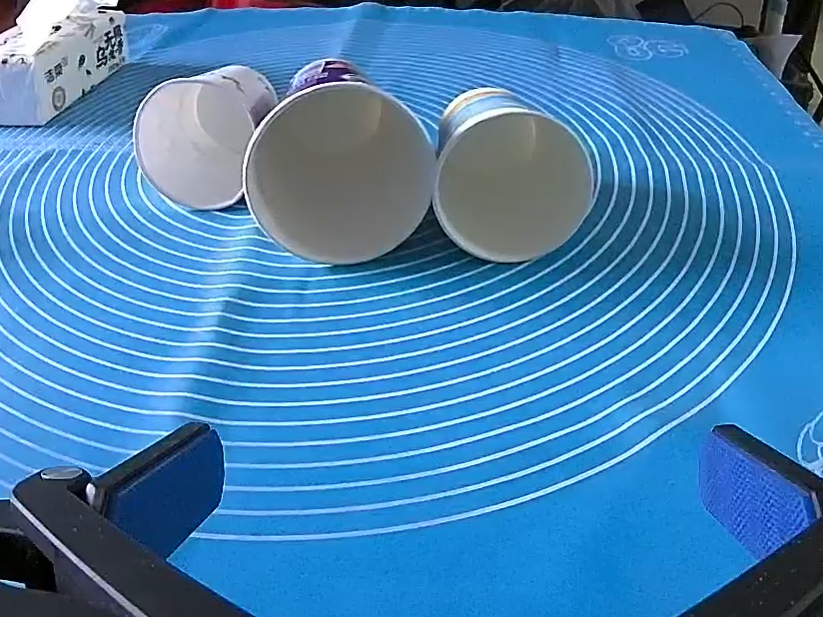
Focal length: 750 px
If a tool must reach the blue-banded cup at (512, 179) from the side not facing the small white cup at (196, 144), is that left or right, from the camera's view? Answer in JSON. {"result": "right"}
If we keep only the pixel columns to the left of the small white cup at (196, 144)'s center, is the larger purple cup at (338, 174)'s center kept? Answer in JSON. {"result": "no"}
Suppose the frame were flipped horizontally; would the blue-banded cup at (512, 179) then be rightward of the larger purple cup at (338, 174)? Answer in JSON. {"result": "no"}
